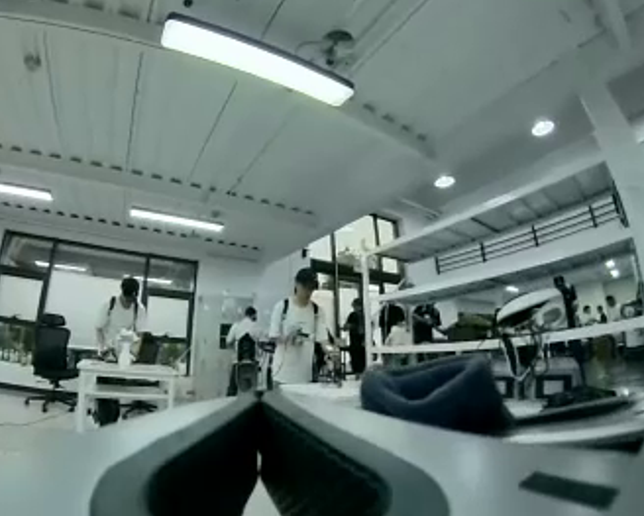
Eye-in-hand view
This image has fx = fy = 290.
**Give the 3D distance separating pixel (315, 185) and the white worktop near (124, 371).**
approx 2.80 meters

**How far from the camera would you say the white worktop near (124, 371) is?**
Approximately 1.85 meters.

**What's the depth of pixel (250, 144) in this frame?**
It's roughly 2.67 meters from the lens.

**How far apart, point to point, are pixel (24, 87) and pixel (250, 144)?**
Roughly 2.10 meters.

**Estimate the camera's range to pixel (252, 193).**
Looks like 3.61 meters.

